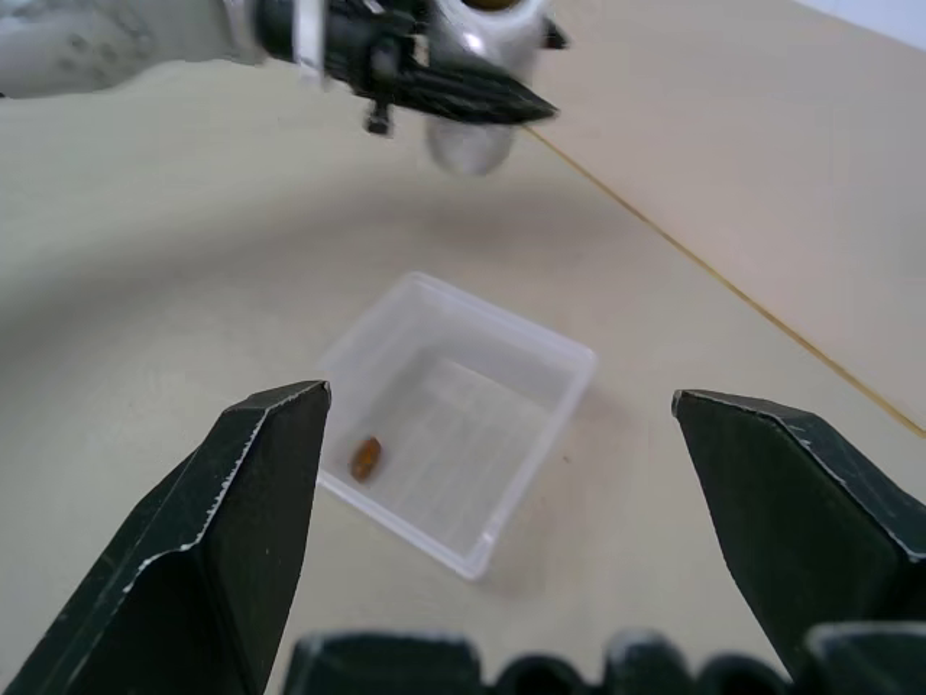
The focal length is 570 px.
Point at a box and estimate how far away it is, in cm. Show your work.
Location: (459, 419)
Endpoints: (373, 519), (493, 305)
Apparent size = √((493 − 373)² + (519 − 305)²) = 245 px
True size ≈ 12.0 cm
Distance from the camera = focal length × true size / apparent size = 570 × 12.0 / 245 = 27.9 cm
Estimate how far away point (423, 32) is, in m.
0.27
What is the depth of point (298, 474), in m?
0.09
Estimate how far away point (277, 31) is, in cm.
26.9
